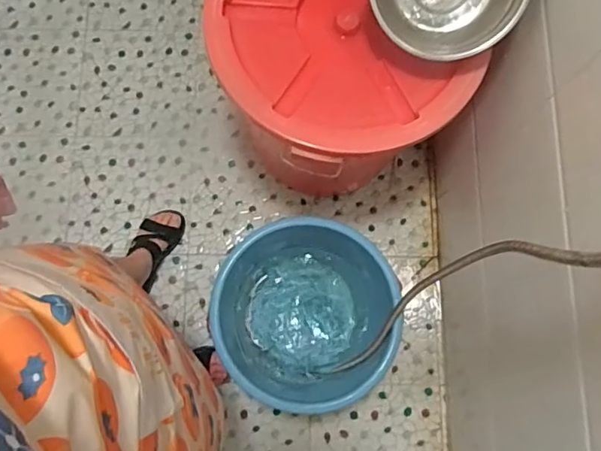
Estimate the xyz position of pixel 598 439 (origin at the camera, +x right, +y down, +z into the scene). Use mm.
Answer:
(344, 247, 598)

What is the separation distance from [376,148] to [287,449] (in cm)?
73.7

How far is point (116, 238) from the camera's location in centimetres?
122.4

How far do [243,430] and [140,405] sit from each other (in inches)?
33.01

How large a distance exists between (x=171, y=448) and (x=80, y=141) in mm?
1012

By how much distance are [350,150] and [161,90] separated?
72.6 centimetres

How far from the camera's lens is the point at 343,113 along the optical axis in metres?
0.809

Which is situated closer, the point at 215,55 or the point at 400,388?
the point at 215,55

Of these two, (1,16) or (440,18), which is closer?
(440,18)

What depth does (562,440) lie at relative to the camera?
1033mm

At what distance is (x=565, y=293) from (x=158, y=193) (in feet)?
3.042

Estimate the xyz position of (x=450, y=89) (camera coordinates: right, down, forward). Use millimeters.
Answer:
(237, -215, 814)

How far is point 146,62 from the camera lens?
132.3cm

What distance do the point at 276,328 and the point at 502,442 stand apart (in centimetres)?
55.0

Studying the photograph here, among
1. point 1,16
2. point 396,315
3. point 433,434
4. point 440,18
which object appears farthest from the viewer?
point 1,16

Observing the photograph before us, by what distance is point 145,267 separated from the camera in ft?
3.733

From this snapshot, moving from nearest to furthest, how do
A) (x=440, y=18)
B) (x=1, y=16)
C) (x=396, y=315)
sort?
1. (x=440, y=18)
2. (x=396, y=315)
3. (x=1, y=16)

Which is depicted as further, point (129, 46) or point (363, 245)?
point (129, 46)

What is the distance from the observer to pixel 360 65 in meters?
0.839

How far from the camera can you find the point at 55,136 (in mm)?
1273

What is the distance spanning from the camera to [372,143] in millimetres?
787

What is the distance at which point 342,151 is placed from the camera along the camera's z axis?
78.5cm

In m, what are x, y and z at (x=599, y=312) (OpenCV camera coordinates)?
(0.344, 0.100, 0.596)
